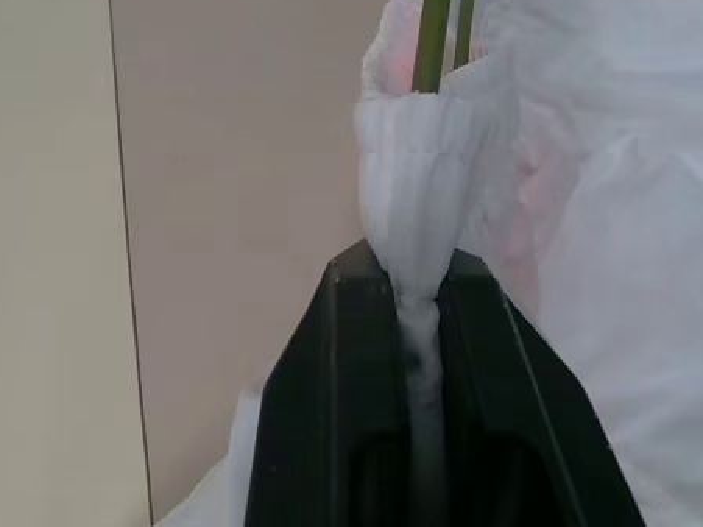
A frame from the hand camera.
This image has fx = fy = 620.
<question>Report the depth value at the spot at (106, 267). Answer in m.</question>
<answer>0.293 metres</answer>
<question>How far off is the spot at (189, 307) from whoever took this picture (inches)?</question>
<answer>10.6 inches</answer>
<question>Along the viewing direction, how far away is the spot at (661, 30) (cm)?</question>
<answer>22.9 centimetres</answer>
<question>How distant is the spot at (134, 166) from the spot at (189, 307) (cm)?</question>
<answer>8.5 centimetres</answer>
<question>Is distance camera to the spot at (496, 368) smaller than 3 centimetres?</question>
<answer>no</answer>
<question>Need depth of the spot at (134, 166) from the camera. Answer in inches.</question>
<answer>11.9 inches</answer>
